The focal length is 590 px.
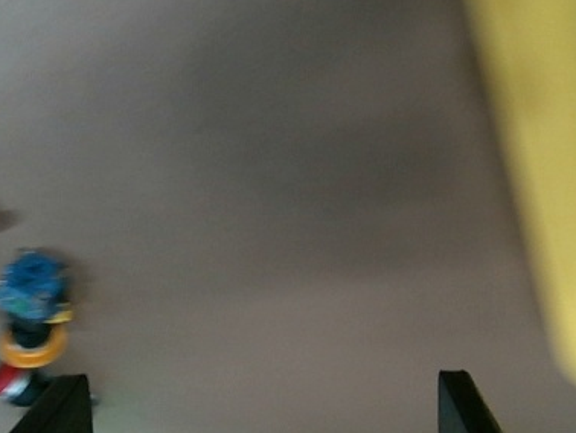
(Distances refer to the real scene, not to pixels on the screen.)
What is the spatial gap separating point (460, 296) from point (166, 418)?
0.939ft

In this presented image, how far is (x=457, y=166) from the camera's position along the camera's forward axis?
0.763 feet

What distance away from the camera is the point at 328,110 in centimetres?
23.2

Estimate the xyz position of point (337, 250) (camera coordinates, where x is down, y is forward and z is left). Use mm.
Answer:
(16, 287, -24)

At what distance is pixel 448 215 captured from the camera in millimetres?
251

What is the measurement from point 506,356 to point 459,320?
33 millimetres

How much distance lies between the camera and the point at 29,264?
1.181ft

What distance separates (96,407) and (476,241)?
0.37 m

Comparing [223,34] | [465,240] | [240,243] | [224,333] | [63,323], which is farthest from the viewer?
[63,323]

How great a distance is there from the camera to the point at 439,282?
28.1 centimetres

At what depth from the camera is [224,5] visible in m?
0.21

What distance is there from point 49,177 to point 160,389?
0.658 feet

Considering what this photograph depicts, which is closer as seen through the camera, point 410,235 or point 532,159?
point 532,159

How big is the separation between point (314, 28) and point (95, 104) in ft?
0.38

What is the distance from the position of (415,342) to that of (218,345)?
0.13 metres

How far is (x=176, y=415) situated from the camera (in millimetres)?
468

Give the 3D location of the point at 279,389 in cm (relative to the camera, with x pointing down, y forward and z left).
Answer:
(11.2, 39.5, 0.5)

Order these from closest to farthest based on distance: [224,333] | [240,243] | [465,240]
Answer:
[465,240] → [240,243] → [224,333]

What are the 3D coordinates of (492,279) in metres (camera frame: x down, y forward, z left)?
(0.029, 0.269, -0.093)

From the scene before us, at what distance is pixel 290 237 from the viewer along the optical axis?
28.9cm

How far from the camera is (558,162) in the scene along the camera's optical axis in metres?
0.19

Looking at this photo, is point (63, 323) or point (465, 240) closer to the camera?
point (465, 240)

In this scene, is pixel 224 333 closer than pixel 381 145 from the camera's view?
No
